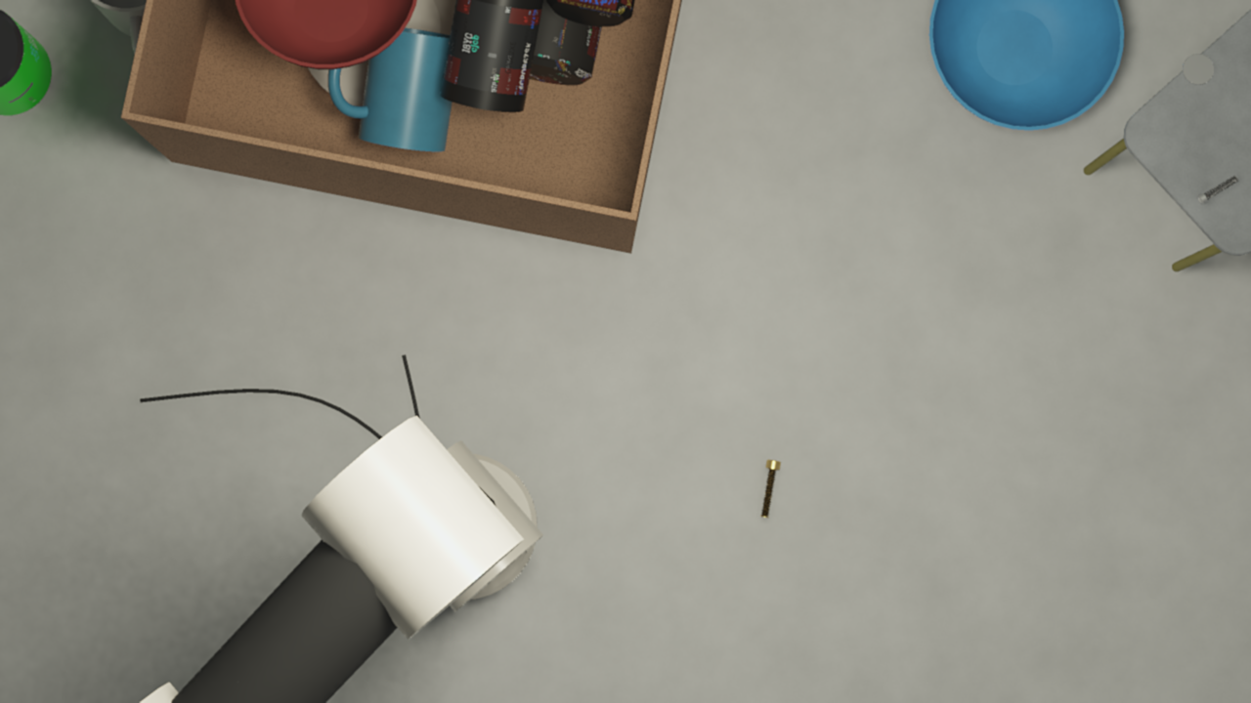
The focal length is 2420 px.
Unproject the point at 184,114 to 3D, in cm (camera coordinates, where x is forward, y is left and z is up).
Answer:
(205.0, 37.4, 20.1)

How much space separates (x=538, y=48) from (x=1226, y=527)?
70.8 centimetres

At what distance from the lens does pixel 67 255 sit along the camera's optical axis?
2.053 meters

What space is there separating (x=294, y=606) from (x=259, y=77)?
71.9 cm

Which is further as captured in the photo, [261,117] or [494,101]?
[261,117]

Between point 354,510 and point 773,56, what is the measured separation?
2.557 feet

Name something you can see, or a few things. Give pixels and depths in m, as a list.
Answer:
- mug [403,94]: 1.973 m

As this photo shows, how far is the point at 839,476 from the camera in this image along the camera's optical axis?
2048 millimetres

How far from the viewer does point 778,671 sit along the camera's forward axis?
2.035m

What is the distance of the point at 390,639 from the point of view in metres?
2.032

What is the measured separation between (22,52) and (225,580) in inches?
18.40

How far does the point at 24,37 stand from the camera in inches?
77.61

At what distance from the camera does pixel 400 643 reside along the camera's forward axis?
203.2cm

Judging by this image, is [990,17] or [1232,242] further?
[990,17]

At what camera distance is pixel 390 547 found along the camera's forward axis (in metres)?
1.438

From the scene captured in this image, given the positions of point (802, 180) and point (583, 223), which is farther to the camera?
point (802, 180)

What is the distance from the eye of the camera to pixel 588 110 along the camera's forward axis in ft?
6.778

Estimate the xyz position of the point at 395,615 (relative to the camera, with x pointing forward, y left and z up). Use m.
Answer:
(1.457, 0.139, -0.159)
